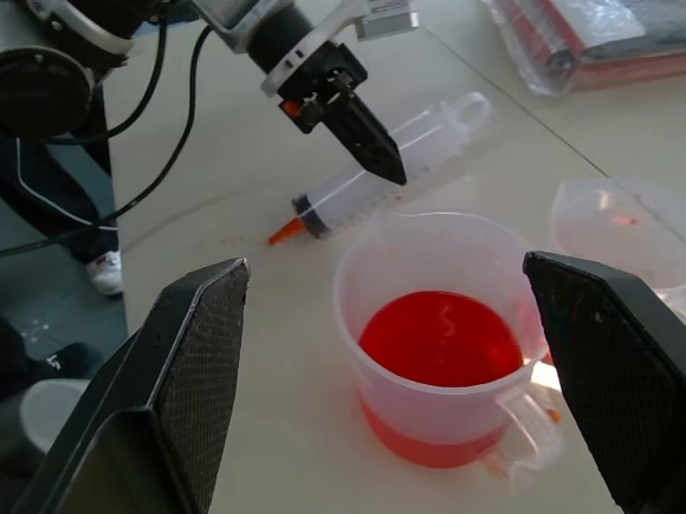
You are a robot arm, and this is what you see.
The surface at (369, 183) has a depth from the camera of 363 millimetres.
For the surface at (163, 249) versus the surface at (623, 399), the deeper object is the surface at (163, 249).
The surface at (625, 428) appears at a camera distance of 69 millimetres.
